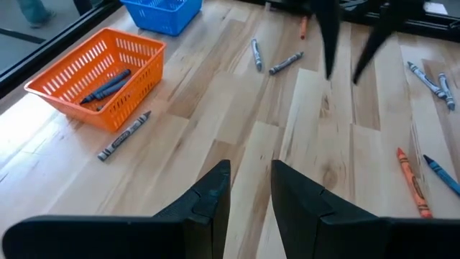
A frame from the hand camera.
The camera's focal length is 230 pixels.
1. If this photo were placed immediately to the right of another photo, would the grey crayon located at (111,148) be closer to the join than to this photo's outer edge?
Yes
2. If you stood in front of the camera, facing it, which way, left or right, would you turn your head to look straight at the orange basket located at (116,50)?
Right
